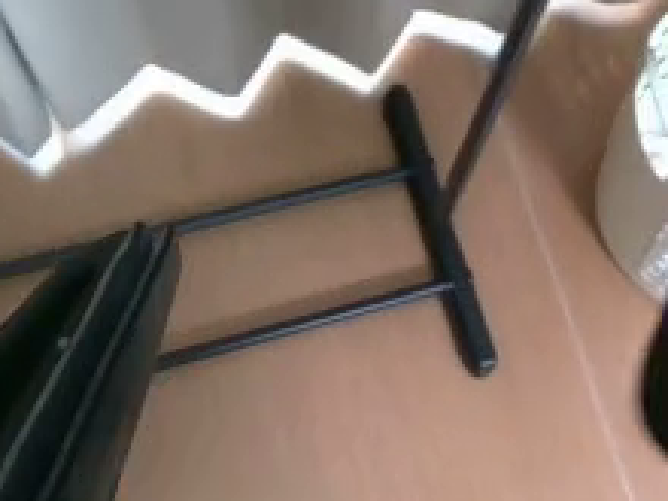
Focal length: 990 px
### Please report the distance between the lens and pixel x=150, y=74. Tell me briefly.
About 1.35m from the camera.

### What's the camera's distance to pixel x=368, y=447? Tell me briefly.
Roughly 1.23m.

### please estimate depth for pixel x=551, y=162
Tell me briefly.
Somewhere near 1.38m.

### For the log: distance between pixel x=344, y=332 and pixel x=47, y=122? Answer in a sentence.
I get 0.45m.

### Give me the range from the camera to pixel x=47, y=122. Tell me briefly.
1.29m from the camera.

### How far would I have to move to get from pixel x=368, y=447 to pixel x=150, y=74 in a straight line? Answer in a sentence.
It's about 0.56m.

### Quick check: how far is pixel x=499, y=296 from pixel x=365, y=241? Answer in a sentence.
My estimate is 0.19m.

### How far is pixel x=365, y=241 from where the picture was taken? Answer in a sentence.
It's roughly 1.33m from the lens.

